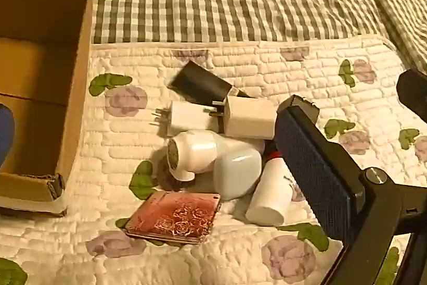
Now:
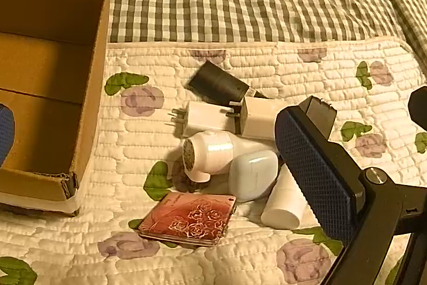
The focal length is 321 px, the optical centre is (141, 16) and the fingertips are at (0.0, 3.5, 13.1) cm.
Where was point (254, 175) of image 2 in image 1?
[238, 174]
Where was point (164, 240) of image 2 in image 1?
[151, 239]
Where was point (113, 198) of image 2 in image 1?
[99, 197]
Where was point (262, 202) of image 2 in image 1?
[246, 200]
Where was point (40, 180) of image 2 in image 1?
[27, 182]
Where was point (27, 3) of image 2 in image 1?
[11, 6]
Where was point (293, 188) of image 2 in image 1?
[277, 186]
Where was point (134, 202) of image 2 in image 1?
[121, 201]
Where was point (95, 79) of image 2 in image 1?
[79, 81]
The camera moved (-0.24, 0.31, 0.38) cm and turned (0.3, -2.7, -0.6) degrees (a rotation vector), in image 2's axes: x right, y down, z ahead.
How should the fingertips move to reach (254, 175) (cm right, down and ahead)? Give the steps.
Same point in image 1: (238, 174)
Lens distortion: too large to triangulate
Depth by eye ≈ 24.8 cm
Right of the camera ≈ 10.1 cm
Down from the camera ≈ 14.2 cm
Offset = (right, down, depth) - fingertips = (10.1, 14.2, 24.8) - (0.0, 3.5, 13.1) = (10.1, 10.7, 11.7) cm
Would the fingertips close on that exact spot? no
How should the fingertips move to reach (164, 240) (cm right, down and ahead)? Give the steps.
Same point in image 1: (151, 239)
Lens distortion: too large to triangulate
Depth by eye ≈ 20.4 cm
Right of the camera ≈ 1.8 cm
Down from the camera ≈ 17.3 cm
Offset = (right, down, depth) - fingertips = (1.8, 17.3, 20.4) - (0.0, 3.5, 13.1) = (1.8, 13.8, 7.3) cm
Would the fingertips close on that exact spot? no
